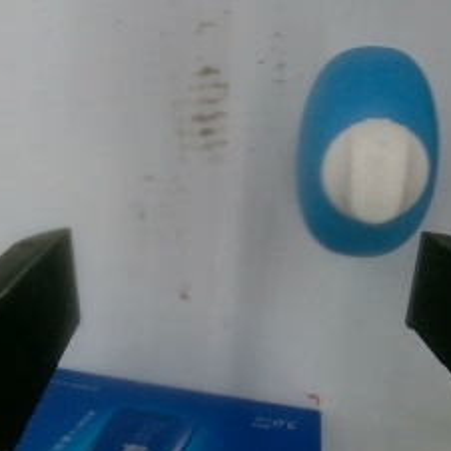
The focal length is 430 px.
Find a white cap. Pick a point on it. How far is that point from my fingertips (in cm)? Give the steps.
Where the fingertips would meet: at (236, 268), depth ≈ 11.4 cm
White cap: at (374, 174), depth ≈ 13.3 cm
Ahead = object depth − fingertip depth = 13.3 − 11.4 = 1.9 cm
Right of the fingertips ≈ 4.4 cm
Down from the fingertips ≈ -2.7 cm
Total distance = √(ahead² + right² + down²) = √(1.9² + 4.4² + (-2.7)²) = 5.5 cm
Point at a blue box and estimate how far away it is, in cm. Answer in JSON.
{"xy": [116, 428], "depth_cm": 31.7}
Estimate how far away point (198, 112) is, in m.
0.337
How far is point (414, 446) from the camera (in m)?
0.339
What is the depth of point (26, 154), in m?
0.380
